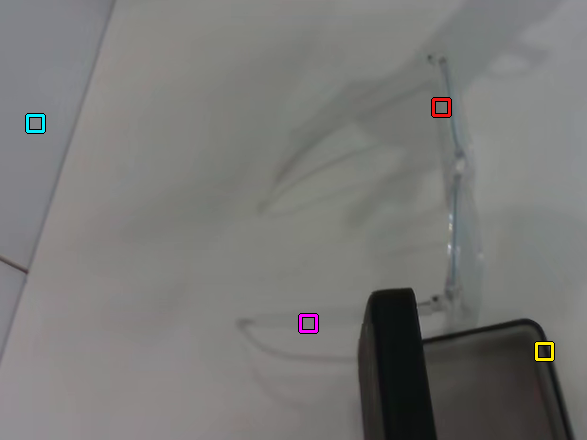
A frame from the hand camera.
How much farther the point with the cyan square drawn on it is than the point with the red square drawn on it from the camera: 14.7 cm.
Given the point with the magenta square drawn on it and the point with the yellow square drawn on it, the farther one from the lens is the point with the magenta square drawn on it.
